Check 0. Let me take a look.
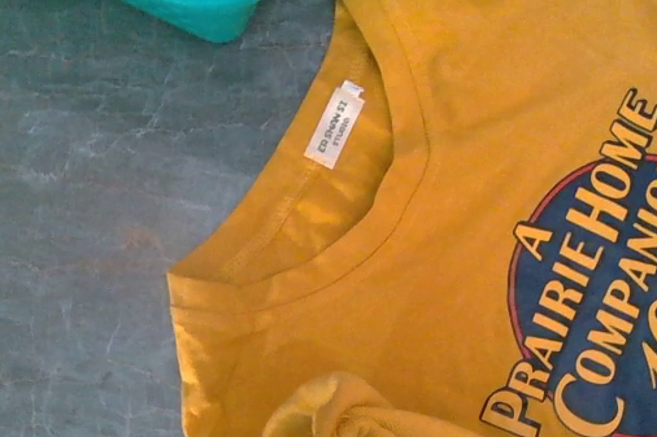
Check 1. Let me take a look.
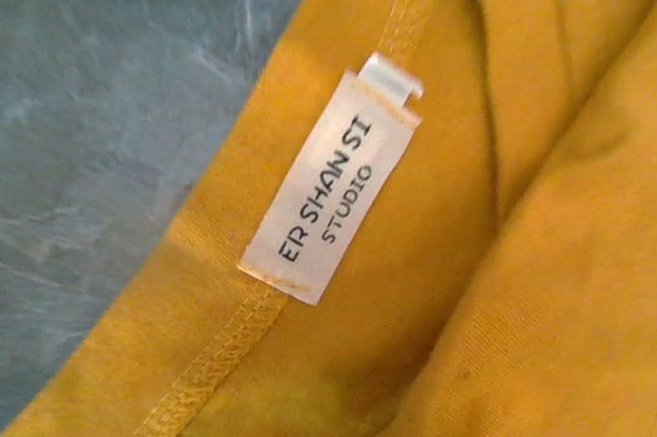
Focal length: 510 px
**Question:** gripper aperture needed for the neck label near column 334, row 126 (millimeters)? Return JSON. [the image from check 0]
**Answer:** {"result_mm": 16}

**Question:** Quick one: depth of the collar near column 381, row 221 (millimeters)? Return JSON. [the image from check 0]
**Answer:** {"result_mm": 264}

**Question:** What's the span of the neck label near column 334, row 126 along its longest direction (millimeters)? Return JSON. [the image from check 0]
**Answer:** {"result_mm": 47}

